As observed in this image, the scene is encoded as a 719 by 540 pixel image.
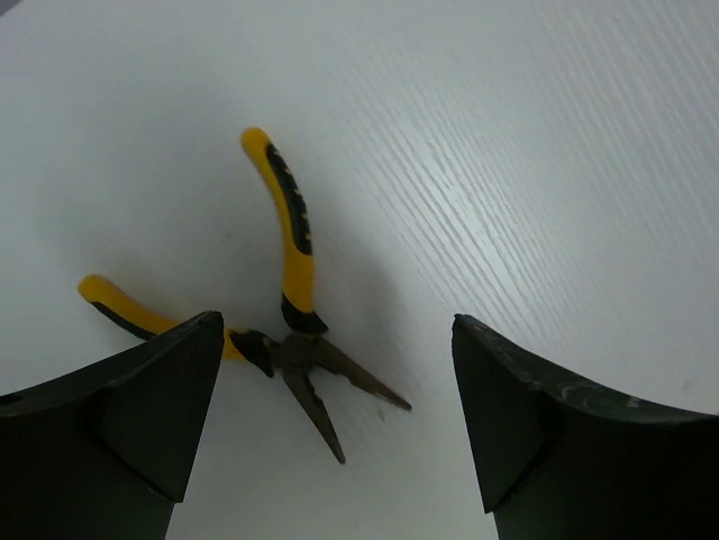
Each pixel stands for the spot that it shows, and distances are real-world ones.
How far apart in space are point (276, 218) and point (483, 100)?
109 mm

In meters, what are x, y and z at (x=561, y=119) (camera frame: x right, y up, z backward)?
(0.096, 0.071, -0.201)

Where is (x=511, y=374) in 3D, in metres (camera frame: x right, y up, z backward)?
(0.034, -0.021, -0.093)

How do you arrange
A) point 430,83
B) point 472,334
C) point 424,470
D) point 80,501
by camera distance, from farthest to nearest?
point 424,470, point 430,83, point 472,334, point 80,501

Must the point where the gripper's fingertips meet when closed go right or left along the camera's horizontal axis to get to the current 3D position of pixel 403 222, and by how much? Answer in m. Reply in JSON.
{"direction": "right", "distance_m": 0.030}

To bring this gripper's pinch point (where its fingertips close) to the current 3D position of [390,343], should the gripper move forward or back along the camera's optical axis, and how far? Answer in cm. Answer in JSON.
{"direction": "forward", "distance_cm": 6.6}

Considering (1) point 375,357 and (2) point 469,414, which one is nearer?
(2) point 469,414

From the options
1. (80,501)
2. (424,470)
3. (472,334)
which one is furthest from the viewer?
(424,470)

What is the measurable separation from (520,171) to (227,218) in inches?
5.47

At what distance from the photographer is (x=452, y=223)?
0.21 metres

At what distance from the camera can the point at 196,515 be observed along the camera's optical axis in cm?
23.0

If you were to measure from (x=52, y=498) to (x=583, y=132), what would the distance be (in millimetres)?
227

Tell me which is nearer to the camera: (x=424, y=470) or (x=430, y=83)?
(x=430, y=83)

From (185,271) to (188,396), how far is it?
0.10 metres

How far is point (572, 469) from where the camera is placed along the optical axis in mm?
67

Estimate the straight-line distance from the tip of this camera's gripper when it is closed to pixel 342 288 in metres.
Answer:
0.06

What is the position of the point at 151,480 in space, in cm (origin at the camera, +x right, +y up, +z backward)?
(-4.5, -4.6, -9.8)

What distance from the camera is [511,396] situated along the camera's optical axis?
0.305ft

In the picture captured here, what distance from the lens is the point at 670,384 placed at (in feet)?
0.71

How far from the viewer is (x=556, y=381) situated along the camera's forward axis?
8.7 cm

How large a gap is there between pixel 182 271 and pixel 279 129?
81 mm

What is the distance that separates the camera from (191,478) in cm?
22.7

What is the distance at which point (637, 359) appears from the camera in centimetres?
21.6

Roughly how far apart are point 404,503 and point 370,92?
0.20 metres

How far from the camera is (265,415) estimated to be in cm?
22.2

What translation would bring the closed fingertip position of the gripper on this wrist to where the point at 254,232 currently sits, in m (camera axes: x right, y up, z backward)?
(-0.040, 0.037, -0.059)

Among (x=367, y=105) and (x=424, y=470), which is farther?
(x=424, y=470)
